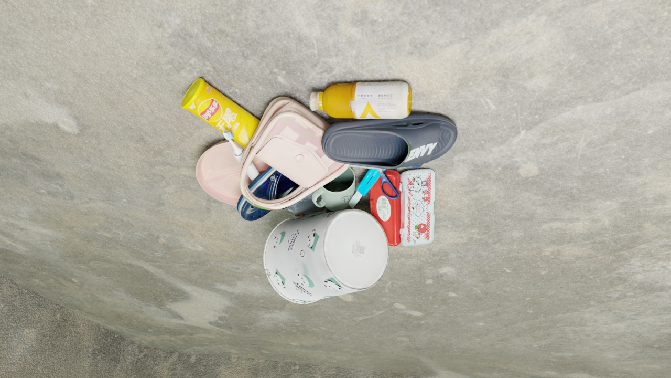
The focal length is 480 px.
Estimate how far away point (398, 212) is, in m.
1.111
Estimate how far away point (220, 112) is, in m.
0.981
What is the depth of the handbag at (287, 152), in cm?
100.2
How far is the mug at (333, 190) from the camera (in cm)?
115.3
